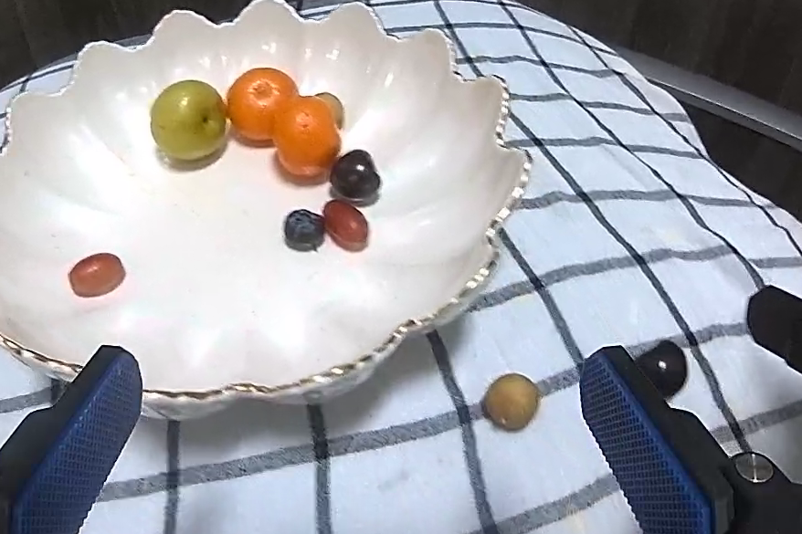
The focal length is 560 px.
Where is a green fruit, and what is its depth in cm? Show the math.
Pixel: (186, 119)
Opposite edges: (184, 80), (193, 161)
Size in pixels = √((193 - 184)² + (161 - 80)²) = 81 px
Actual size ≈ 4.8 cm
Distance from the camera = focal length · actual size / size in pixels = 560 · 4.8 / 81 = 33.2 cm
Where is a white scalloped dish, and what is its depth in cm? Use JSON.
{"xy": [222, 312], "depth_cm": 25.6}
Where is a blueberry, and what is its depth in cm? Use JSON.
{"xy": [303, 229], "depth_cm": 27.7}
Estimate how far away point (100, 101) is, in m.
0.328
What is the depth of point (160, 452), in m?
0.210
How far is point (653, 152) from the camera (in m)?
0.332
